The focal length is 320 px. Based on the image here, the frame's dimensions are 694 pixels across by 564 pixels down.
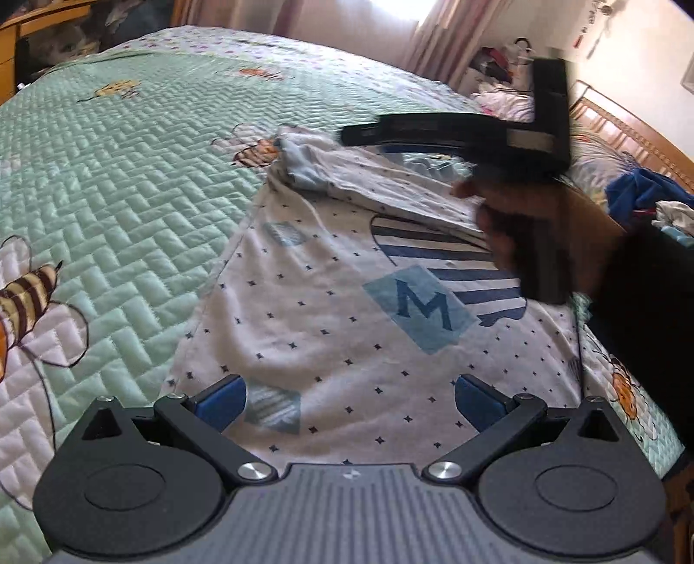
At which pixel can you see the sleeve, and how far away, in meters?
[369,182], 0.331 meters

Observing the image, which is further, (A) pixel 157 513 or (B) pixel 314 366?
(B) pixel 314 366

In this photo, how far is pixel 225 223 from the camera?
226 millimetres

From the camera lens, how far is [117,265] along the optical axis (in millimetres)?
171

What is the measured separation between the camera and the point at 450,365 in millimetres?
210

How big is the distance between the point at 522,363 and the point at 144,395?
26.4 centimetres

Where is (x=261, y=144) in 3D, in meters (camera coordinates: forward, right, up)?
(0.325, -0.101, 0.174)

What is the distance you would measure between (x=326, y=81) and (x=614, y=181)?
920 mm

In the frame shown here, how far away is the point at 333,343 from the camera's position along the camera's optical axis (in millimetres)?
190

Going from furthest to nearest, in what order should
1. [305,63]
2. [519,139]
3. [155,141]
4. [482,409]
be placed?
1. [305,63]
2. [155,141]
3. [519,139]
4. [482,409]

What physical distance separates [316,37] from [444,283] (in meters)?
2.33

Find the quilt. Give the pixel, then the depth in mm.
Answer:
[122,174], 225 mm

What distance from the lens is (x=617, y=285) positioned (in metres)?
0.17

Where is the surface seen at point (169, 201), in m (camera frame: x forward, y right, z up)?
(0.222, -0.145, 0.078)

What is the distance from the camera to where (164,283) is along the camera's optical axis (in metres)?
0.18

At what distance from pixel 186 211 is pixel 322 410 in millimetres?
178

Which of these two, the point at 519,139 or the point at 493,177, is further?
the point at 493,177

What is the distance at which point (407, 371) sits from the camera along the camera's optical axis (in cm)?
19.5

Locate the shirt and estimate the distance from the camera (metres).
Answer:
(347, 330), 0.199 metres

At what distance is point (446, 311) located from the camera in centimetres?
24.1
